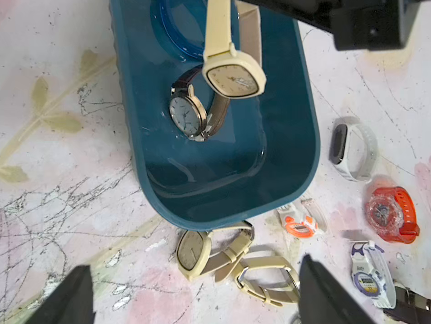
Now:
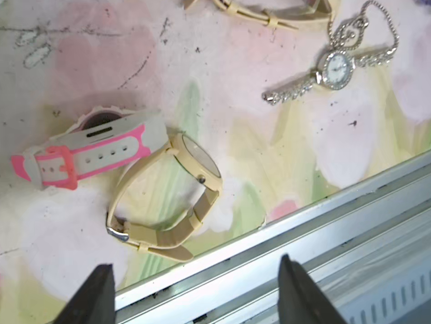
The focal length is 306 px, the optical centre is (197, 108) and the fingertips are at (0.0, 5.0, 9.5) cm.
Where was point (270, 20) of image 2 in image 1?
[266, 299]
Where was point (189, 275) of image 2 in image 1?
out of view
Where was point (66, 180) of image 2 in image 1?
out of view
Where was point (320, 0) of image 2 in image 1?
[296, 285]
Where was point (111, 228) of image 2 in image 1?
out of view
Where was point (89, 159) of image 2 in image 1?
out of view
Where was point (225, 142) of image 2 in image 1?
out of view
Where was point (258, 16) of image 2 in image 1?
[259, 295]
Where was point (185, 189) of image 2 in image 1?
out of view
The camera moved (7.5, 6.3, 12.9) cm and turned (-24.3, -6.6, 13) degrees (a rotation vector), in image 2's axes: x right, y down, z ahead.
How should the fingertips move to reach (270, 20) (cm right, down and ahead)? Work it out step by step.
In image 1: (266, 299)
Lens distortion: small, but non-square pixels can throw off triangulation
Depth ≈ 18.3 cm
Right of the camera ≈ 4.4 cm
Down from the camera ≈ -4.9 cm
From the fingertips = (right, down, depth) − fingertips = (4.4, -4.9, 18.3) − (0.0, 5.0, 9.5) = (4.4, -9.9, 8.8) cm
Would closing now pinch that exact spot? no
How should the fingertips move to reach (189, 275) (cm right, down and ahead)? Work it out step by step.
In image 1: out of view, so can't triangulate
Depth ≈ 20.3 cm
Right of the camera ≈ -0.5 cm
Down from the camera ≈ 10.4 cm
From the fingertips = (right, down, depth) − fingertips = (-0.5, 10.4, 20.3) − (0.0, 5.0, 9.5) = (-0.5, 5.4, 10.8) cm
Would closing now pinch that exact spot? no
